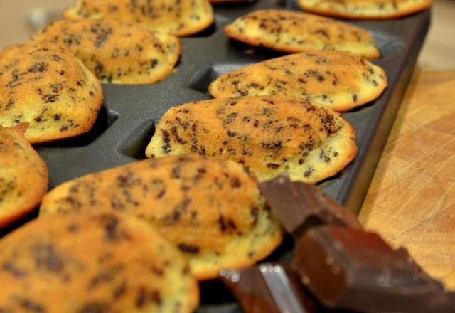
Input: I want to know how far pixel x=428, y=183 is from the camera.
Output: 33.3 centimeters
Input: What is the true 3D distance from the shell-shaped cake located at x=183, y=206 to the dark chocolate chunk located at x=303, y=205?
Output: 3.4 centimeters
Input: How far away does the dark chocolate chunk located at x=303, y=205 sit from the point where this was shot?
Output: 26.3 centimeters
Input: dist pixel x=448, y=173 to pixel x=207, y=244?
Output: 11.5 centimeters
